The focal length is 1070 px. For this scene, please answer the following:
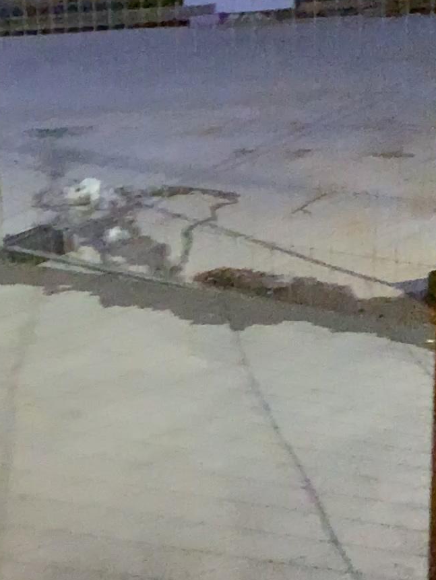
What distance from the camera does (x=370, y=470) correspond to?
10.8ft

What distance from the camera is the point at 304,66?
481 centimetres

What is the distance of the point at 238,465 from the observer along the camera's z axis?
336cm

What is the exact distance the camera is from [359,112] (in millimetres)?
4680

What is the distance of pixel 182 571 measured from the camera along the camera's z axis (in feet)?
9.02

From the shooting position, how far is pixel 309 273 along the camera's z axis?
16.2ft

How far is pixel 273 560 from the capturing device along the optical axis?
279 centimetres
